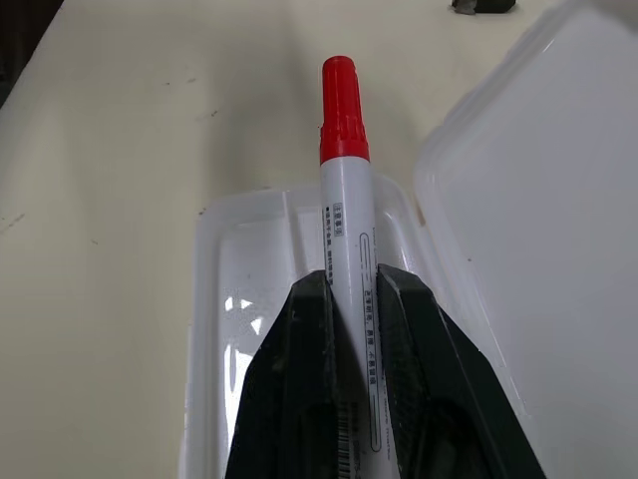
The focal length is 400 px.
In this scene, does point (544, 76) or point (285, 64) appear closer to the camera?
point (544, 76)

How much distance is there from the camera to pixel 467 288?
0.439ft

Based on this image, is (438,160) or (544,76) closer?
(544,76)

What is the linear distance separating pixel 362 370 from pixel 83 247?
0.139 meters

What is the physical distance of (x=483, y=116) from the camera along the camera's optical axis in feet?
0.445

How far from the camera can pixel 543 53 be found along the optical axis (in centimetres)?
11.6

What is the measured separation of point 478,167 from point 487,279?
0.129 feet

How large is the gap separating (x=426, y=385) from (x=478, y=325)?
0.252 ft

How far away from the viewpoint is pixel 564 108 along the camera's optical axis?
0.356ft

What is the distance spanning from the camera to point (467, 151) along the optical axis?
0.141 meters

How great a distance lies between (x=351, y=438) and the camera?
0.080 metres

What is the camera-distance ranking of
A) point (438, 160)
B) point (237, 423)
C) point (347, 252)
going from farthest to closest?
1. point (438, 160)
2. point (347, 252)
3. point (237, 423)

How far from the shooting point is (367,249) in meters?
0.095

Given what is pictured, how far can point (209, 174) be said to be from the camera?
182mm

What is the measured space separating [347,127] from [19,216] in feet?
0.543

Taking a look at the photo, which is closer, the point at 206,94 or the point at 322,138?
the point at 322,138

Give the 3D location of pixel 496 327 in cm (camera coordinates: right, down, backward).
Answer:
(5.7, 2.8, -12.2)

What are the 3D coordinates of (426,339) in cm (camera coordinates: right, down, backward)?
(1.9, 1.7, -6.7)

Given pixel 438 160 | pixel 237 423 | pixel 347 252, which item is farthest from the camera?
pixel 438 160

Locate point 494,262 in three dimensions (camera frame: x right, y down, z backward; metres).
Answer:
(0.058, 0.007, -0.125)

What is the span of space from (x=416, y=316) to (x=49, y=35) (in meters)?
0.328

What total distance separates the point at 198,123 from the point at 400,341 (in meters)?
0.179

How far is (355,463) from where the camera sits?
3.14 inches
